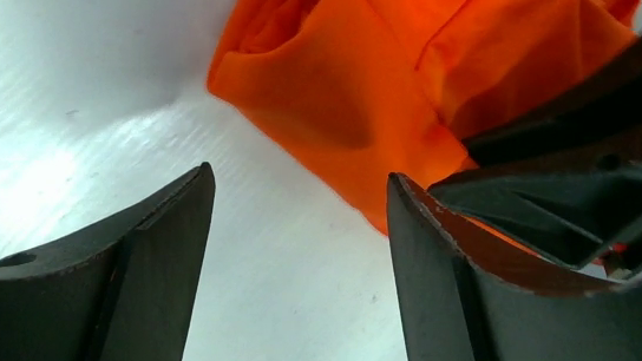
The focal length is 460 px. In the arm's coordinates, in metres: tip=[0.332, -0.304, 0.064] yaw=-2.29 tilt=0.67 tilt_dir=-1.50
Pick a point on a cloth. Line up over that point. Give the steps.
Cloth: pixel (428, 5)
Spot straight below the gripper: (240, 120)
Error right in the picture ≈ 0.084 m
Error up in the picture ≈ 0.044 m
Picture right, in the arm's axes = (cos(yaw), sin(yaw)) = (cos(-2.29), sin(-2.29)) = (-0.659, -0.752)
Picture up, in the arm's axes = (-sin(yaw), cos(yaw)) = (0.752, -0.659)
Move = error right × picture right + error up × picture up = 0.084 × (-0.659, -0.752) + 0.044 × (0.752, -0.659) = (-0.022, -0.092) m
Goal = tip + move = (0.332, -0.304) + (-0.022, -0.092) = (0.310, -0.396) m
Distance to move = √((-0.022)² + (-0.092)²) = 0.095 m
Lined up before the move (within 0.02 m)? 0.095 ≥ 0.02, so no
